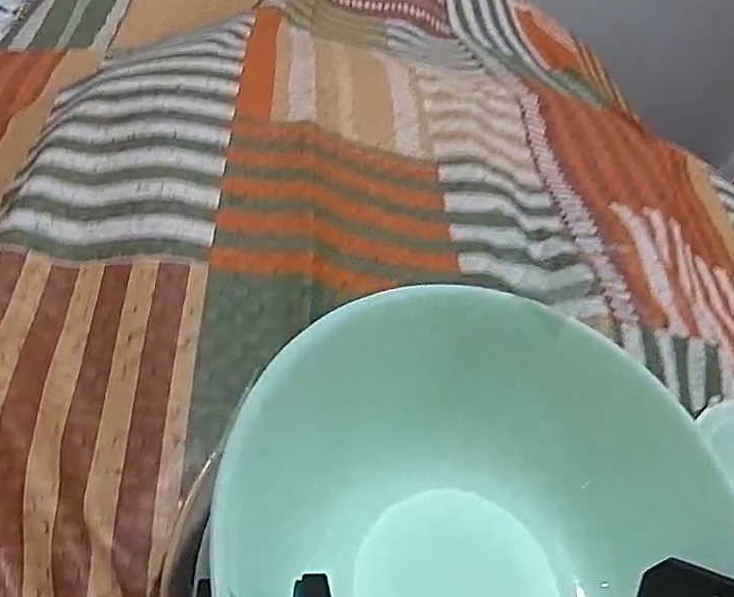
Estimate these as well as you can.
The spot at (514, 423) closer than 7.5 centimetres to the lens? no
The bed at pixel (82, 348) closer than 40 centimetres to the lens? yes
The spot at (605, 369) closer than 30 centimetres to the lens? yes
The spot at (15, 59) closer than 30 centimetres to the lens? no
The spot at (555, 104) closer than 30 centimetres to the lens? no
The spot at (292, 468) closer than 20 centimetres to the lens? yes
